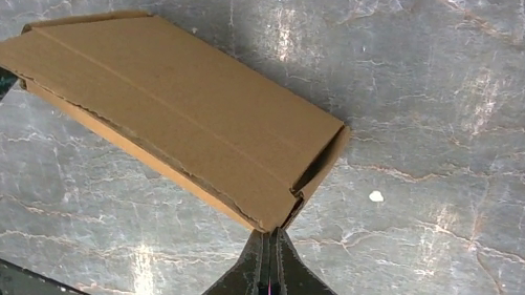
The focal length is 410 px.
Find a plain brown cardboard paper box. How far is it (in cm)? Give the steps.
Pixel: (219, 129)
Edge pixels: (35, 23), (316, 186)
Apparent size = √((316 - 35)² + (186 - 23)²) = 325 px
Physical size ≈ 13.4 cm
Depth = focal length · physical size / apparent size = 410 · 13.4 / 325 = 16.9 cm
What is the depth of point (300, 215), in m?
0.245
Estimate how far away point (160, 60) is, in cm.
18.5
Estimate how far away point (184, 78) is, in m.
0.181
